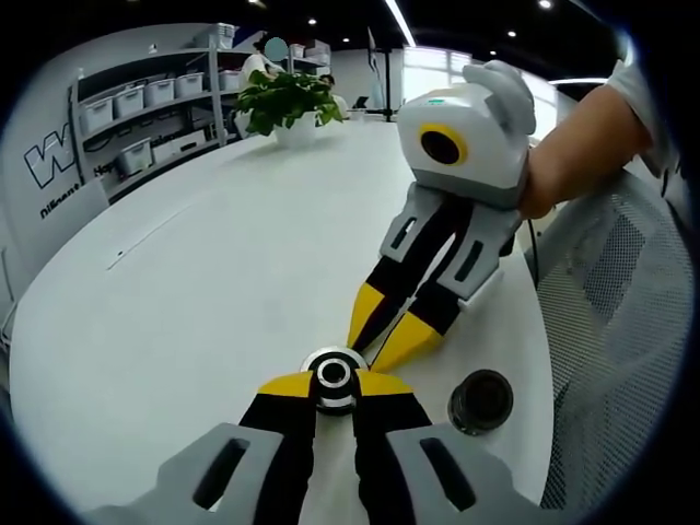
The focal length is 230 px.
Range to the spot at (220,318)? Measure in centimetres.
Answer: 17.4 cm
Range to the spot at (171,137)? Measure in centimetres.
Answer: 174.3 cm
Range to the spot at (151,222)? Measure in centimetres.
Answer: 33.9 cm
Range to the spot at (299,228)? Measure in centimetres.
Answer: 28.2 cm
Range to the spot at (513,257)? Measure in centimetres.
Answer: 23.3 cm
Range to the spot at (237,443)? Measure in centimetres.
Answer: 5.0 cm
